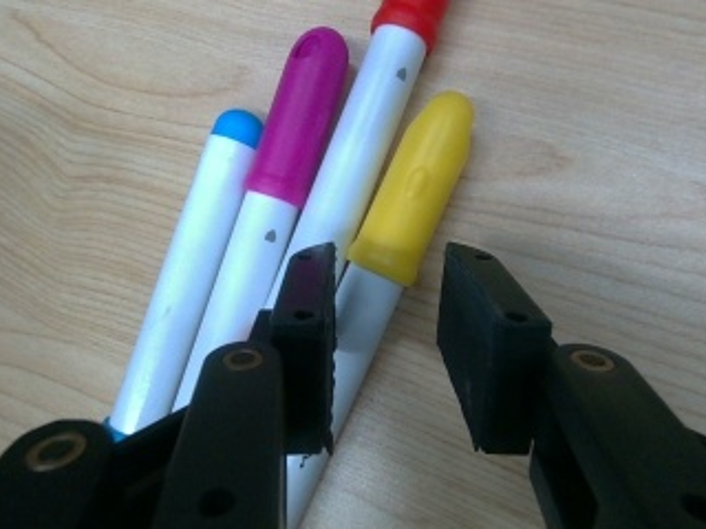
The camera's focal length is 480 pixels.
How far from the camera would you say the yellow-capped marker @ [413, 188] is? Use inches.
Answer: Close to 4.4 inches.
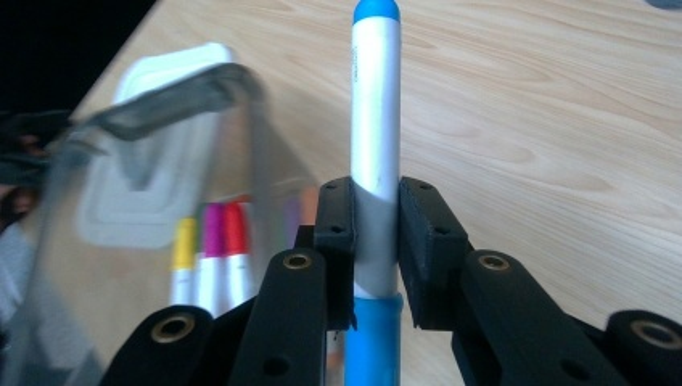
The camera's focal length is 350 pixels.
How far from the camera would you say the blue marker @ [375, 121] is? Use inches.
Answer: Close to 3.8 inches.
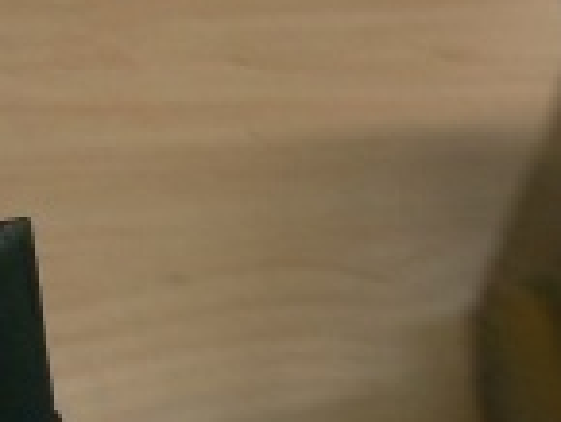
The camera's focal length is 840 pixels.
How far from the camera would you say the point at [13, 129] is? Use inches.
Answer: Close to 11.5 inches.
